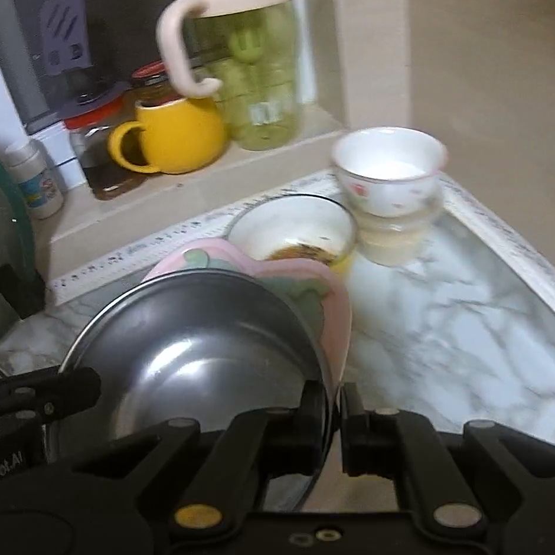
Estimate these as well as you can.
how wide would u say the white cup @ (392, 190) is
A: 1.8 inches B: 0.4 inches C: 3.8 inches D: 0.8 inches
C: 3.8 inches
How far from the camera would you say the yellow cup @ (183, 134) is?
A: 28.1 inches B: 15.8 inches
B: 15.8 inches
